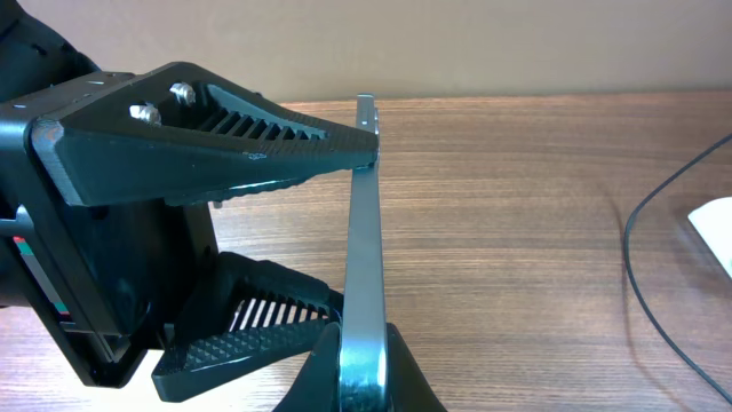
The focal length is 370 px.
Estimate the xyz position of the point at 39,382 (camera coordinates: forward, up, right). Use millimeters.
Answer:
(365, -176, -320)

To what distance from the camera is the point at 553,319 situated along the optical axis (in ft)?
1.218

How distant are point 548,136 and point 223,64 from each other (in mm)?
445

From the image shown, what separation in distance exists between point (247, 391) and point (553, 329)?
0.998ft

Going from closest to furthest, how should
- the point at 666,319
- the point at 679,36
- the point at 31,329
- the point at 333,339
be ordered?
the point at 333,339 → the point at 666,319 → the point at 31,329 → the point at 679,36

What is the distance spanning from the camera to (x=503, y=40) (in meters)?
0.469

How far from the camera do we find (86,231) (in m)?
0.100

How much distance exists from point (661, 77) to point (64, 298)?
0.687 meters

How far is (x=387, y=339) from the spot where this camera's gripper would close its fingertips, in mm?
19

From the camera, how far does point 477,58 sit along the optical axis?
1.617 feet

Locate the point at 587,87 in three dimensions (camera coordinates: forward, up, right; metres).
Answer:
(0.534, 0.170, 0.326)

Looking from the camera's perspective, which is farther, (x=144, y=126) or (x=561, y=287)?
(x=561, y=287)

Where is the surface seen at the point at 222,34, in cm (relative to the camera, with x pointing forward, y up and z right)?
(46.0, 21.2, -17.5)

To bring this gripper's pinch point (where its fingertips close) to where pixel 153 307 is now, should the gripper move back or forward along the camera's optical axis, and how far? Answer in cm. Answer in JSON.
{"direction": "forward", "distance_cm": 3.9}

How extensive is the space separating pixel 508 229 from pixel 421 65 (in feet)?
0.809

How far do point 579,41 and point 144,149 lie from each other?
542 mm

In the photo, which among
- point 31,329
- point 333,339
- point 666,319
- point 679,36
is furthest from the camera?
point 679,36

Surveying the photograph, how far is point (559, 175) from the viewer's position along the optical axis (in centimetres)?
45.9

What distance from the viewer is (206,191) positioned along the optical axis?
10.2 centimetres

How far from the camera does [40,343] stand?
384mm

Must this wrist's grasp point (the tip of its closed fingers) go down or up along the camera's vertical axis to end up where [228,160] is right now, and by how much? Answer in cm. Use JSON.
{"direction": "up", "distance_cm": 4.6}

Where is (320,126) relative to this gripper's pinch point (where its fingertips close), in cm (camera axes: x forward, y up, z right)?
(2.6, 6.0, -1.3)

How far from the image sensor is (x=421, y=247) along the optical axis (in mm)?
418

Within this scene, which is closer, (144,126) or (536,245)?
(144,126)

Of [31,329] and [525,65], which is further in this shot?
[525,65]

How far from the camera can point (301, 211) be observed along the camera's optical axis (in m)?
0.451

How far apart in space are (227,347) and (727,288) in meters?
0.491
